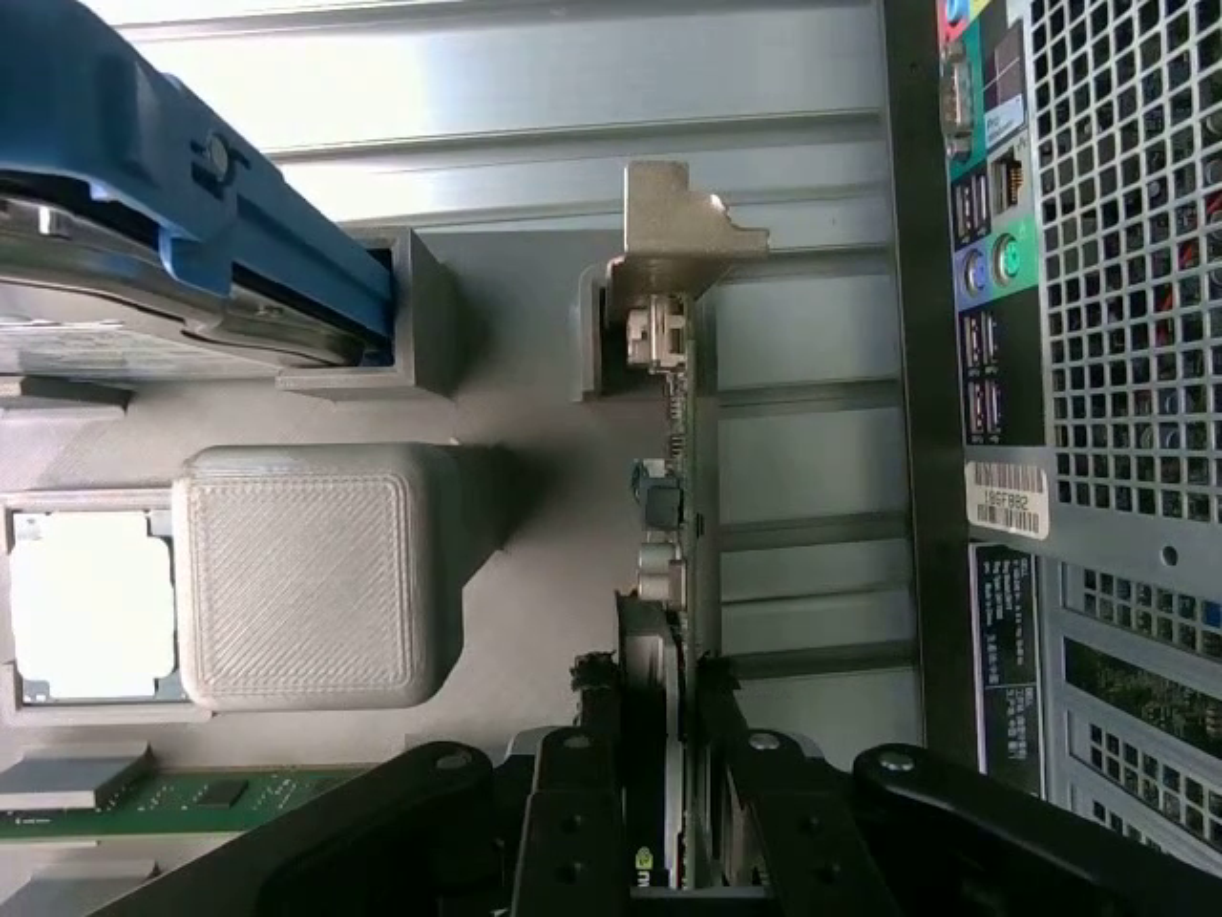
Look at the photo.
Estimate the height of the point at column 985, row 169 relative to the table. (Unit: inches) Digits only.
1.5
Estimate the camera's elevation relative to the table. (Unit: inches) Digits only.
8.7
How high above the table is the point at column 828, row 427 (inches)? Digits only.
0.0
